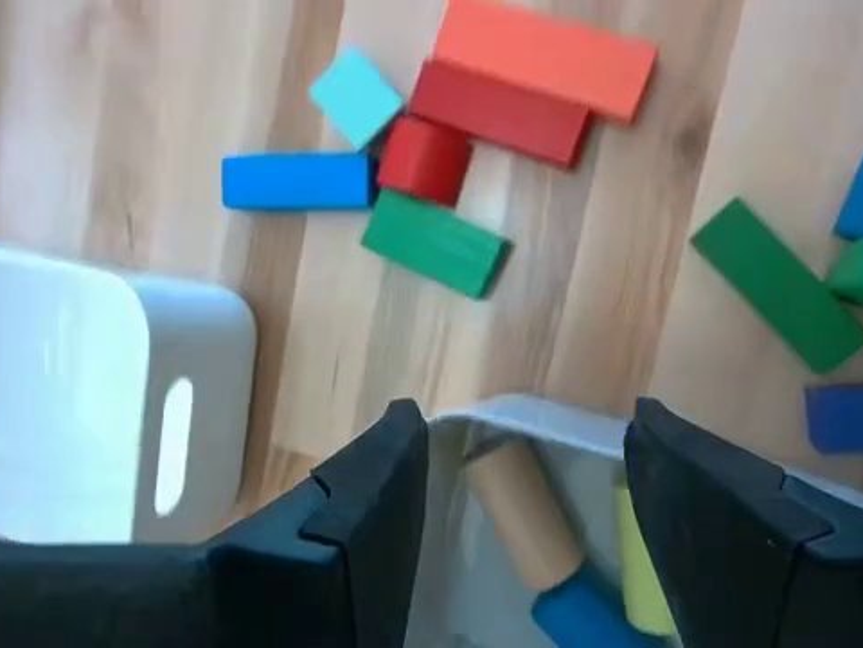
Is it the white bin at pixel column 72, row 368 or the yellow-green block at pixel column 648, row 609 that is closer to the gripper's fingertips?
the yellow-green block
Horizontally in the photo, is the path from the red block at pixel column 515, row 117 to the yellow-green block at pixel column 648, row 609 to the right or to the left?
right
Should the white bin at pixel column 72, row 368 go down or up in the frame in order to reach the red block at pixel column 515, row 117?
up
